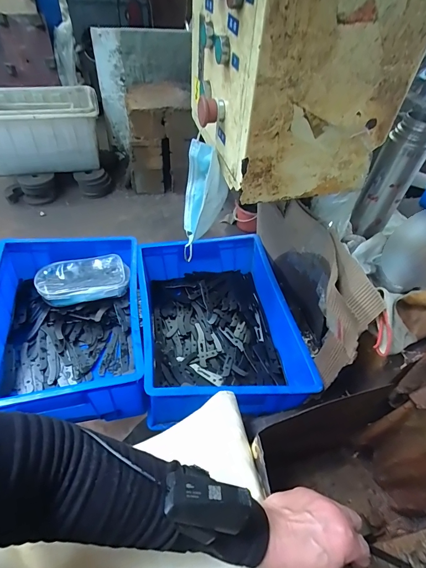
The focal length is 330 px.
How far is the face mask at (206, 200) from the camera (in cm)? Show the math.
Endpoints: (197, 138), (188, 262)
Physical size ≈ 20.5 cm
Apparent size = sqrt((197 - 188)^2 + (262 - 138)^2) = 124 px
Distance from the camera = focal length * physical size / apparent size = 330 * 20.5 / 124 = 54.6 cm
